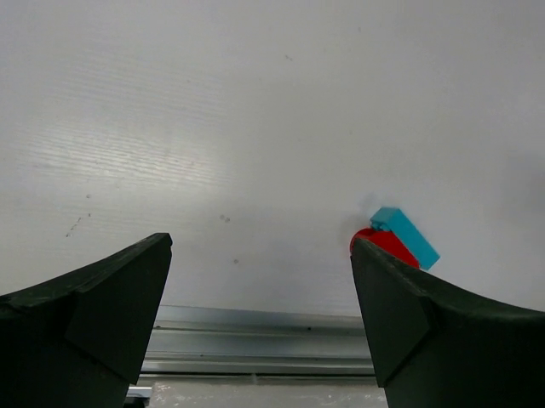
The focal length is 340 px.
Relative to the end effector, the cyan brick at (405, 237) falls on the right.
